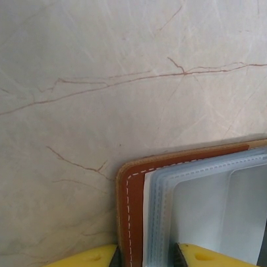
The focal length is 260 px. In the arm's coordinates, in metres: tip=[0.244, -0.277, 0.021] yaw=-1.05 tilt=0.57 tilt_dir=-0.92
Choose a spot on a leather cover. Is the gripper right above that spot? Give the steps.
Leather cover: pixel (133, 198)
Where the gripper would land: (148, 257)
Error right in the picture ~ -0.006 m
Error up in the picture ~ 0.026 m
Picture right, in the arm's axes = (cos(yaw), sin(yaw)) = (cos(-1.05), sin(-1.05)) = (0.498, -0.867)
Picture up, in the arm's axes = (-sin(yaw), cos(yaw)) = (0.867, 0.498)
Move = error right * picture right + error up * picture up = -0.006 * (0.498, -0.867) + 0.026 * (0.867, 0.498) = (0.020, 0.018) m
Target = tip + move = (0.244, -0.277) + (0.020, 0.018) = (0.264, -0.259) m
Length of the move = sqrt(0.020**2 + 0.018**2) = 0.027 m
Lined up (within 0.02 m)? 0.027 >= 0.02, so no
